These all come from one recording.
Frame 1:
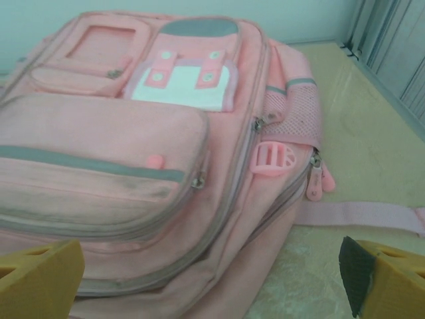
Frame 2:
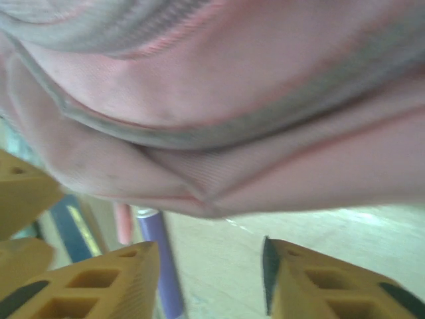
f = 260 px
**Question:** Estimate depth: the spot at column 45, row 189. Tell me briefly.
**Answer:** The depth is 12.5 cm.

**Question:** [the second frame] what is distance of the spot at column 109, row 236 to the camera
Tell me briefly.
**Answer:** Approximately 24.2 cm.

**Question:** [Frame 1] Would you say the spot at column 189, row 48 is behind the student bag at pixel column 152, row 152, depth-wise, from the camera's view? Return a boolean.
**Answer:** true

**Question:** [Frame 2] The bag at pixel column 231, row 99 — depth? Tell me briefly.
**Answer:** About 6.2 cm from the camera.

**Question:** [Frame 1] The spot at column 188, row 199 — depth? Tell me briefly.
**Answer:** The depth is 18.4 cm.

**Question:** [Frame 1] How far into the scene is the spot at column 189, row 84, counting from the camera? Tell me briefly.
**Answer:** Roughly 27.7 cm.

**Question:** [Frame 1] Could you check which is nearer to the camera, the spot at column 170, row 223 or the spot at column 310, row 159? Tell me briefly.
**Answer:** The spot at column 170, row 223, it seems.

